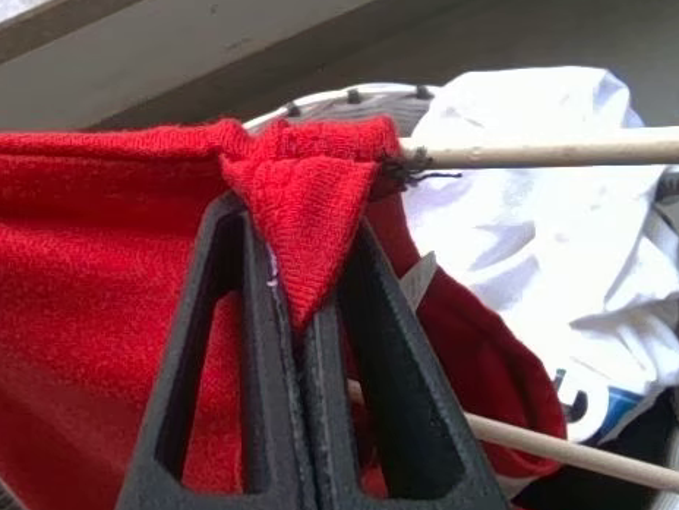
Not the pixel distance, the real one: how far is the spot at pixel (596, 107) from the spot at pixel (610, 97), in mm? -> 11 millimeters.
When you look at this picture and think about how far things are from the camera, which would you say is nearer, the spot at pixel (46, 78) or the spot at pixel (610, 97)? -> The spot at pixel (610, 97).
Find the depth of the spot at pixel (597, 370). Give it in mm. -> 534 millimeters.
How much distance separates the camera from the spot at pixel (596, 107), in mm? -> 576 millimeters.
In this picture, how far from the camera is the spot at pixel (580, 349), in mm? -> 536 millimeters.
